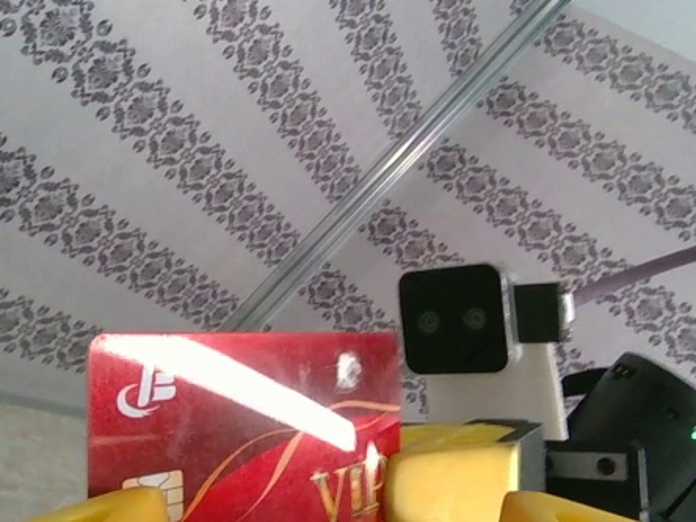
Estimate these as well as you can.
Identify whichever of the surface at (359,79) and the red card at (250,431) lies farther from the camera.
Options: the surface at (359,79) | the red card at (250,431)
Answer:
the surface at (359,79)
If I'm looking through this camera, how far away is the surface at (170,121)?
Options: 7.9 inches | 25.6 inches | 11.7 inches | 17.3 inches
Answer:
25.6 inches
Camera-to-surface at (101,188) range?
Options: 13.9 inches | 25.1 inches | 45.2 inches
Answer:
25.1 inches
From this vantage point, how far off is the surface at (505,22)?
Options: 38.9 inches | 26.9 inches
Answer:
38.9 inches
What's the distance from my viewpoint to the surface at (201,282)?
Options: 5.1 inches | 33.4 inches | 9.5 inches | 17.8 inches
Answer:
33.4 inches
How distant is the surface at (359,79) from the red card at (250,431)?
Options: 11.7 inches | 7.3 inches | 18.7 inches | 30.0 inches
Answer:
30.0 inches
